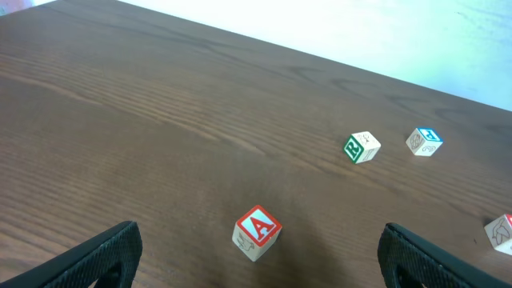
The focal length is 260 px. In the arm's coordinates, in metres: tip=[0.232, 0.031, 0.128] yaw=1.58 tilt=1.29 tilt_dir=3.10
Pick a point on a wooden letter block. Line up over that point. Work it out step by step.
Wooden letter block: at (498, 229)
Going straight down, the gripper lands: below the picture
Gap right in the picture ≈ 0.295 m
Gap up in the picture ≈ 0.101 m
Picture right, in the arm's axes = (cos(yaw), sin(yaw)) = (cos(1.58), sin(1.58)) = (-0.009, 1.000)
Picture up, in the arm's axes = (-sin(yaw), cos(yaw)) = (-1.000, -0.009)
Move = gap right * picture right + gap up * picture up = 0.295 * (-0.009, 1.000) + 0.101 * (-1.000, -0.009) = (-0.104, 0.294) m
Goal = tip + move = (0.232, 0.031) + (-0.104, 0.294) = (0.128, 0.325) m
Length of the move = sqrt((-0.104)^2 + 0.294^2) = 0.312 m
Lined up before the move (within 0.02 m)? 0.312 >= 0.02, so no
